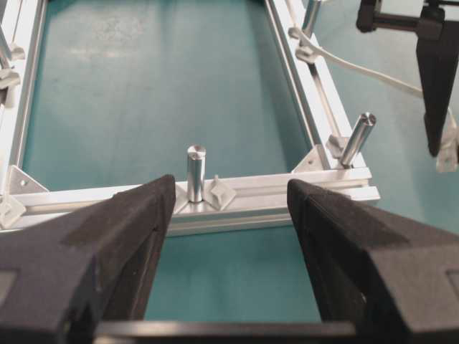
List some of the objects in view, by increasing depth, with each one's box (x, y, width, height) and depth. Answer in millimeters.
1. silver metal peg: [187, 145, 19, 58]; 291 mm
2. silver metal peg: [340, 113, 37, 53]; 320 mm
3. aluminum frame: [0, 0, 379, 236]; 340 mm

